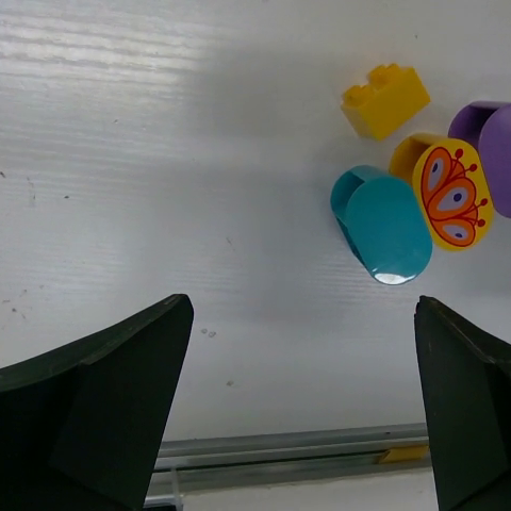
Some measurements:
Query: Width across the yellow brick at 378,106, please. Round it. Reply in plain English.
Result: The span of the yellow brick at 378,106 from edge to edge is 4 cm.
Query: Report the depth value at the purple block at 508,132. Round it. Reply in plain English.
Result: The purple block at 508,132 appears at a camera distance of 21 cm.
